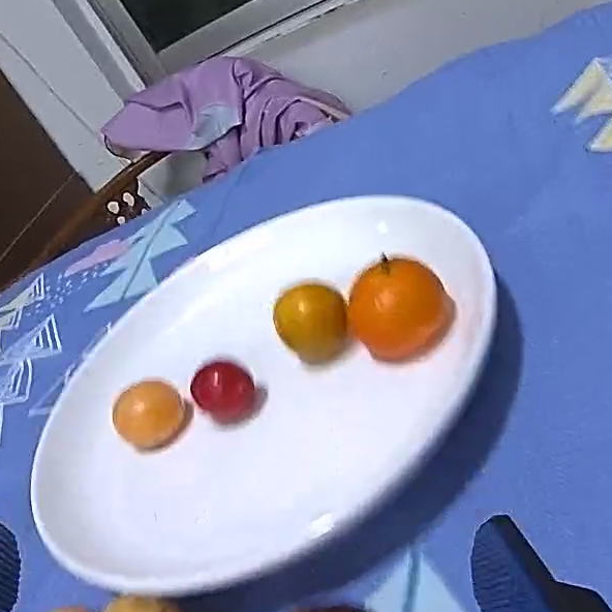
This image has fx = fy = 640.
* **required jaw opening for the big orange at (396, 304):** 45 millimetres.
* **depth to the big orange at (396, 304):** 272 millimetres.
